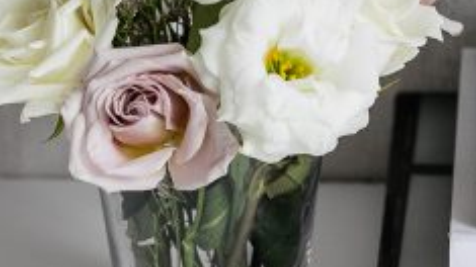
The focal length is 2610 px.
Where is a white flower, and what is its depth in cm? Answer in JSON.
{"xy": [292, 63], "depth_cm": 96.4}
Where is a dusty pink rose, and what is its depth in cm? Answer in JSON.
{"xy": [146, 122], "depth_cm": 96.3}
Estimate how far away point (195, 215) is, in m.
1.013
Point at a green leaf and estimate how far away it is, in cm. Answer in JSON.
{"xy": [144, 243], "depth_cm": 102.7}
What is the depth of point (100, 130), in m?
0.963
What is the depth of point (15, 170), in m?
1.257
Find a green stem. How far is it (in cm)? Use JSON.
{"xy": [235, 255], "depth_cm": 102.0}
